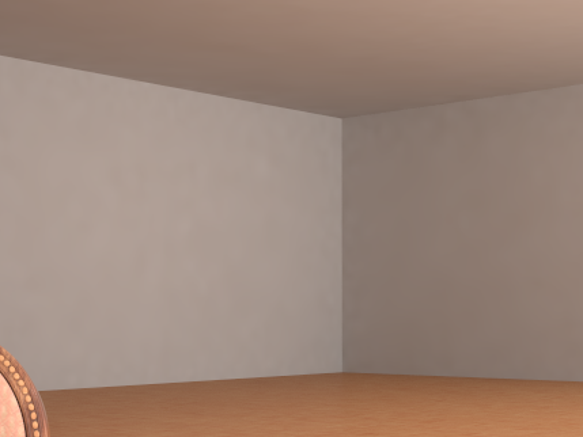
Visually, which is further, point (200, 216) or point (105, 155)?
point (200, 216)

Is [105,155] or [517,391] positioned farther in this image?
[105,155]

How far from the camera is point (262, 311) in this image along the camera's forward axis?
17.6 m

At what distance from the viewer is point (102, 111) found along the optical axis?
50.8 ft

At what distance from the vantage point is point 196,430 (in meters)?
9.51

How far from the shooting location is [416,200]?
18295 millimetres

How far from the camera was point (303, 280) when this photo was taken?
18.4m

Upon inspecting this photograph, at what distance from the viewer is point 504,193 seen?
17.3m

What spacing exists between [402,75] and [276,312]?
4.12 m

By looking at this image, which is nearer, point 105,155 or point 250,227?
point 105,155

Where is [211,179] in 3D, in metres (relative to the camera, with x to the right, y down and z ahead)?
(-1.13, -0.54, 16.95)

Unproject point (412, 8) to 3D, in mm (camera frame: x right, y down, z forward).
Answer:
(1203, -2092, 12488)

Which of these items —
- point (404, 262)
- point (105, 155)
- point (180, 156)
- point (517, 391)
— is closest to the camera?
point (517, 391)

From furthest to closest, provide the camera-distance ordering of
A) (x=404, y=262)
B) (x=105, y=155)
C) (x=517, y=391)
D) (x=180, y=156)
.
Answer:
1. (x=404, y=262)
2. (x=180, y=156)
3. (x=105, y=155)
4. (x=517, y=391)

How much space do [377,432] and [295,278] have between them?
8.86 m

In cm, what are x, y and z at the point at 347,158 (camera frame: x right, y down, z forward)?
(86, -93, 1919)

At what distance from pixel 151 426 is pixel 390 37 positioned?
5834mm

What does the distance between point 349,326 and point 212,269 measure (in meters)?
3.06

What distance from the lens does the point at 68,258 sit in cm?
1490

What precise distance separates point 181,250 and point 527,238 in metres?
4.83

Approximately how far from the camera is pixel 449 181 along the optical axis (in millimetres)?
17955

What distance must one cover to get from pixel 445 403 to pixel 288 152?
22.1 feet

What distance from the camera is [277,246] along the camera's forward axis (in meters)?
18.0
